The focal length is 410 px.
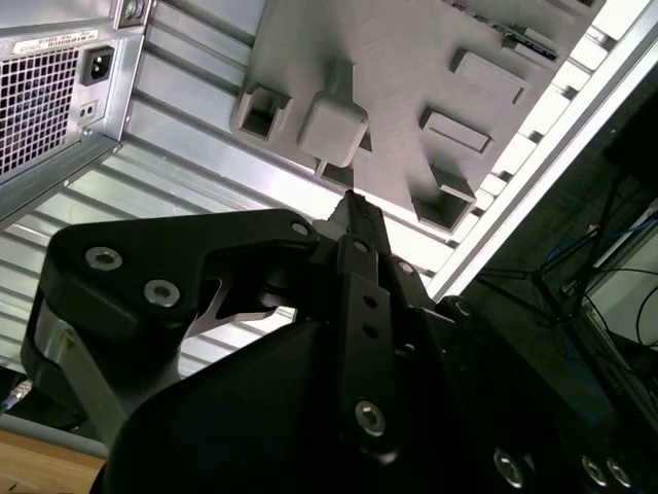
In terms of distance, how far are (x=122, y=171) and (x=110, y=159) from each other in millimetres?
14

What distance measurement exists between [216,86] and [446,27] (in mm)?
182

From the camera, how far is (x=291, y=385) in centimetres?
7.2

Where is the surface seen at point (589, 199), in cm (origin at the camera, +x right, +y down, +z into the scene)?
(80.8, -14.0, 124.5)

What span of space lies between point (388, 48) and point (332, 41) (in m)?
0.042

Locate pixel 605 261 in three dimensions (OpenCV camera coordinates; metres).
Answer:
(0.772, 0.048, 1.122)

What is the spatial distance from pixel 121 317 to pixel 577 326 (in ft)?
4.076

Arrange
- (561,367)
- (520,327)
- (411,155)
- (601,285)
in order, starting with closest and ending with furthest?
1. (411,155)
2. (601,285)
3. (520,327)
4. (561,367)

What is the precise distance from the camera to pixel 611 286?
1.254 metres

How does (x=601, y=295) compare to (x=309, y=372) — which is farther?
(x=601, y=295)

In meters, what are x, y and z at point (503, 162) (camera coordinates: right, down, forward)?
(0.151, -0.071, 0.350)

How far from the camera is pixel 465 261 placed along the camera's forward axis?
1.333 ft

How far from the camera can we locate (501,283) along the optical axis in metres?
1.376

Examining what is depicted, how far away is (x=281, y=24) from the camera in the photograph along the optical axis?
0.296 meters

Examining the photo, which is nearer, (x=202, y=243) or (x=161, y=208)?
(x=202, y=243)

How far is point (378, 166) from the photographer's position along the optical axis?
350 mm

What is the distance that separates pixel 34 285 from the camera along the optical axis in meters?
0.441

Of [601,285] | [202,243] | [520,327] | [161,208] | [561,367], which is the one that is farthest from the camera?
[561,367]

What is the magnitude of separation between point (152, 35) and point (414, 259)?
0.981 feet

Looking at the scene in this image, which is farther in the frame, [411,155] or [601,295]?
[601,295]

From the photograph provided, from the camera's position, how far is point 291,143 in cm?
34.3

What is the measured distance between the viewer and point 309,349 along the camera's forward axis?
82 millimetres

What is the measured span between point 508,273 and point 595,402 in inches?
34.94
